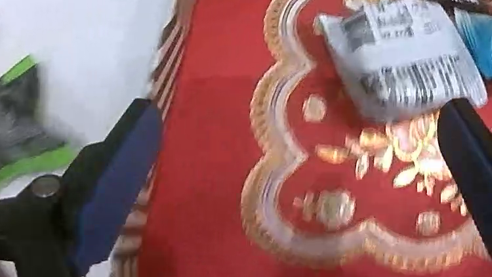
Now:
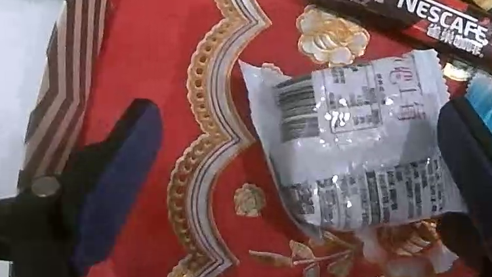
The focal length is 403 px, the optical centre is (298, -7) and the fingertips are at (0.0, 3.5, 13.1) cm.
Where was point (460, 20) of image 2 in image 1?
out of view
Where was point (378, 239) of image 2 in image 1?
[410, 138]
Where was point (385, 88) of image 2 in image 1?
[410, 14]
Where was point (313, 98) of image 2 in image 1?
[367, 21]
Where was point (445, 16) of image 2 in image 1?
out of view
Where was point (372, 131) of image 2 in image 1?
[405, 42]
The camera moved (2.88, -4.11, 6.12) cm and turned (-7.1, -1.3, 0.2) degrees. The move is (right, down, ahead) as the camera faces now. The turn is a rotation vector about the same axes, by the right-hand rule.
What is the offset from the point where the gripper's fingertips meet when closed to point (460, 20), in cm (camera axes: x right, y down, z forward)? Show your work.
In image 1: out of view, so can't triangulate
Estimated depth ≈ 14.9 cm
Right of the camera ≈ 6.3 cm
Down from the camera ≈ 1.0 cm
Offset = (right, down, depth) - fingertips = (6.3, 1.0, 14.9) - (0.0, 3.5, 13.1) = (6.3, -2.5, 1.8) cm
Between the fingers? no
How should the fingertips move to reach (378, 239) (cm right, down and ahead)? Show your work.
In image 1: (410, 138)
Lens distortion: too large to triangulate
Estimated depth ≈ 12.2 cm
Right of the camera ≈ 2.9 cm
Down from the camera ≈ 8.7 cm
Offset = (right, down, depth) - fingertips = (2.9, 8.7, 12.2) - (0.0, 3.5, 13.1) = (2.9, 5.2, -0.9) cm
Between the fingers? no
